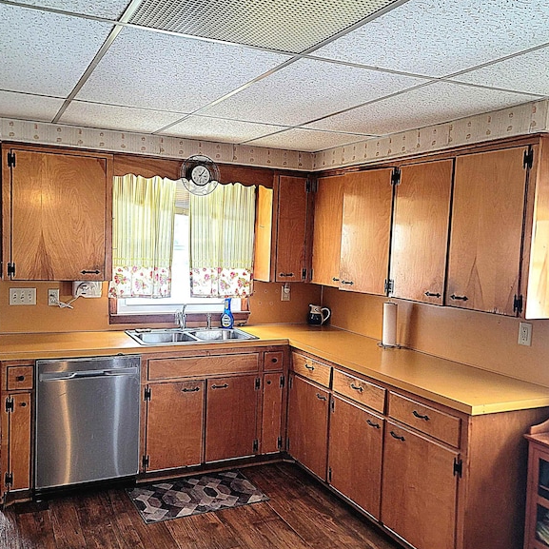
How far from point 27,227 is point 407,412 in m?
2.52

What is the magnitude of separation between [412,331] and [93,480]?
2213mm

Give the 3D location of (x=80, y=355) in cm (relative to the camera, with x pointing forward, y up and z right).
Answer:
(365, -48, -115)

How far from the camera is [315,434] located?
3987 millimetres

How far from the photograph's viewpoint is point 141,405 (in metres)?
3.86

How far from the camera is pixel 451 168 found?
333cm

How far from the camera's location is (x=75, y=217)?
12.9 ft

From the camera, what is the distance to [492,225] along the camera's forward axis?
306 cm

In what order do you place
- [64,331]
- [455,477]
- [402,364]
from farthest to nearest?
[64,331] → [402,364] → [455,477]

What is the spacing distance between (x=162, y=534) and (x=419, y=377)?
1.62 m

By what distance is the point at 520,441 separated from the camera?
2.89 m

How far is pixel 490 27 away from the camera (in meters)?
1.87

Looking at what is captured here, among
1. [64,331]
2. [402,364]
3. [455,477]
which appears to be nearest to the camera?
[455,477]

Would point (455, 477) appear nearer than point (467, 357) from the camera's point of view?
Yes

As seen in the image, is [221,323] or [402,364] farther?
[221,323]

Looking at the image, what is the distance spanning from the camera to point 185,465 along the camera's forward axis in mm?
4025

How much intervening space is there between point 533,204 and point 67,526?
9.60 feet

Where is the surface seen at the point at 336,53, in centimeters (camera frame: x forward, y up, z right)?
(219, 78, 22)

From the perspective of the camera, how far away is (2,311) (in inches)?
157

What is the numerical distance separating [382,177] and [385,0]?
7.31 feet

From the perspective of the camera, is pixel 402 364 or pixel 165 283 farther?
pixel 165 283

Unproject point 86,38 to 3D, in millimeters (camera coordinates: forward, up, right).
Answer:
(2081, 794, -634)

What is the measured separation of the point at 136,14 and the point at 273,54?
0.55 m
